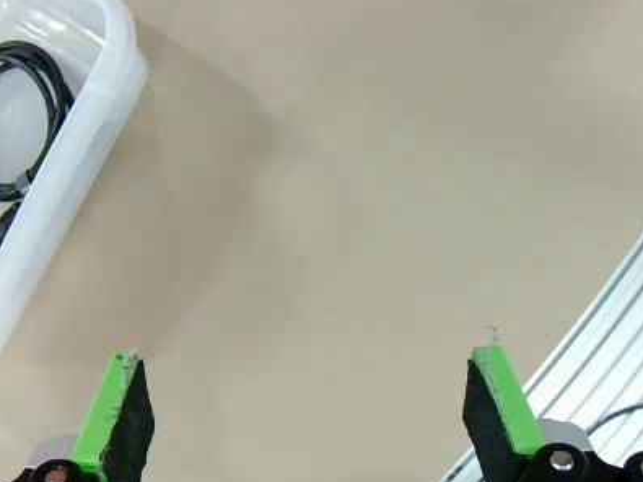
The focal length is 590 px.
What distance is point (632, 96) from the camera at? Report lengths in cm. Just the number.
40.3
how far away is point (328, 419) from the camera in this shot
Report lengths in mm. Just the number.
430
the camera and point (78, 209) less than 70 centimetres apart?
Yep
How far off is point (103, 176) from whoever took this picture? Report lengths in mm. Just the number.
422
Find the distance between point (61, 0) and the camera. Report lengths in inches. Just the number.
14.8
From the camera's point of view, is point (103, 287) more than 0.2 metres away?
Yep
